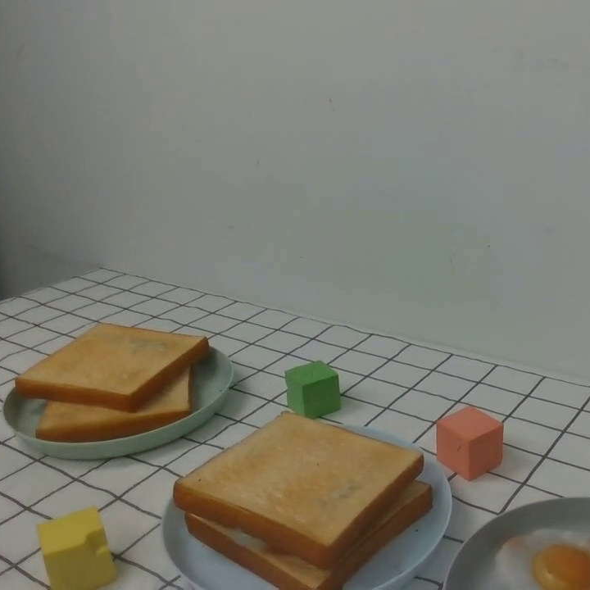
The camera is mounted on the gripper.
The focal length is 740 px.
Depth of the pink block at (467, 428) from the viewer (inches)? 21.2 inches.
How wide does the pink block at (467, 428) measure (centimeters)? 4.9 centimeters.
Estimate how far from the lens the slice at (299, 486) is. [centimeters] 46.2 centimeters.
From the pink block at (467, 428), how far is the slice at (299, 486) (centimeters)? 13.7 centimeters.
